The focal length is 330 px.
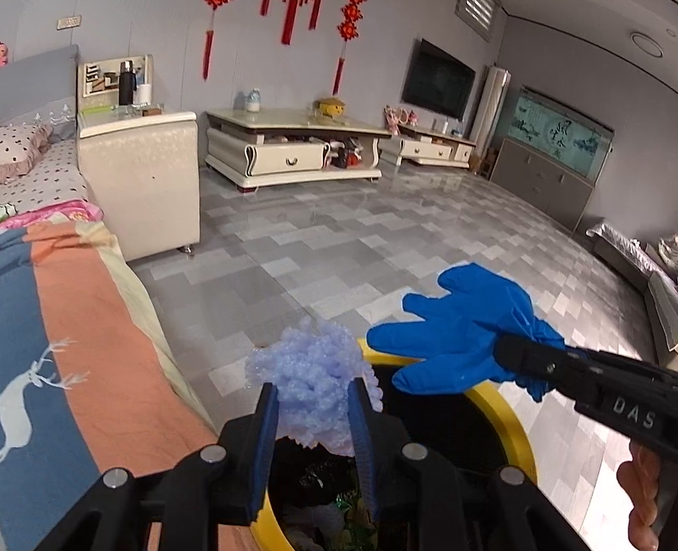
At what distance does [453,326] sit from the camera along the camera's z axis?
210 millimetres

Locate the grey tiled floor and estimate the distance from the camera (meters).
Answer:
[364, 237], 1.761 meters

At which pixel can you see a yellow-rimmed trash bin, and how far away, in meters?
(518, 428), 0.269 meters

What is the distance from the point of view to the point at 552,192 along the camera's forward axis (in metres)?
3.74

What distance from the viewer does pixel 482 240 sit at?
7.341ft

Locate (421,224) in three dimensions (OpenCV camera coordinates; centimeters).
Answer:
(55.4, -34.6, 212.7)

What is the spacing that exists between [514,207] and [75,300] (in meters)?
4.18

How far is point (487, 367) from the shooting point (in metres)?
0.18

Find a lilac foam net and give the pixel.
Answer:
(312, 370)

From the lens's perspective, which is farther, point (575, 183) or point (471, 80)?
point (471, 80)

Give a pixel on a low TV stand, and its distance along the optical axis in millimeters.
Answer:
[296, 153], 2000 millimeters

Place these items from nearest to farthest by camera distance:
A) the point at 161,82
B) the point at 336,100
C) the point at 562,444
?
the point at 562,444 → the point at 161,82 → the point at 336,100

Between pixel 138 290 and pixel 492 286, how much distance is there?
412mm

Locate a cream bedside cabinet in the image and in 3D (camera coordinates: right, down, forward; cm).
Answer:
[142, 174], at (-68.6, -38.4, 97.3)

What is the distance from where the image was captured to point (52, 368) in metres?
0.23

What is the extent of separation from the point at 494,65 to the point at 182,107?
4.68 metres

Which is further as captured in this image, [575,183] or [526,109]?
[526,109]

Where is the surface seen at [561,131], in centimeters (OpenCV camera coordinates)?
(324.6, -218.1, 356.2)

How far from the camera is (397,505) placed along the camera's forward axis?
0.06m

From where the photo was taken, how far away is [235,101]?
2.14 m

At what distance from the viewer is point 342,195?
7.406 ft

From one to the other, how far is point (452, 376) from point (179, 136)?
1.19 meters

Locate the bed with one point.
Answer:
(47, 322)
